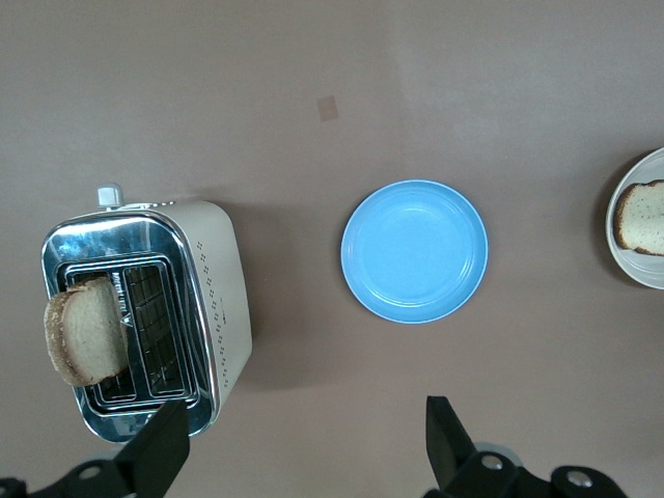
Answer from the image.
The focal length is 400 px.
<question>camera distance: pixel 58,408 less than pixel 254,59?</question>
<answer>No</answer>
<question>Give the depth of pixel 551,104 relative to the camera.</question>
<answer>52.9 cm</answer>
<question>Could you check which is nearer to the camera, pixel 433,156 or pixel 192,316?</question>
<answer>Pixel 192,316</answer>
<question>So how far is pixel 508,67 from pixel 192,316?</question>
<answer>49.4 cm</answer>
<question>Please report the distance between the lens and pixel 508,67.</question>
<answer>52.1 cm</answer>
<question>Give me the range from the camera to pixel 310,173.</question>
<answer>55.0 cm</answer>
<question>Can you measure pixel 433,156 to pixel 310,173?</question>
<answer>16.8 cm</answer>
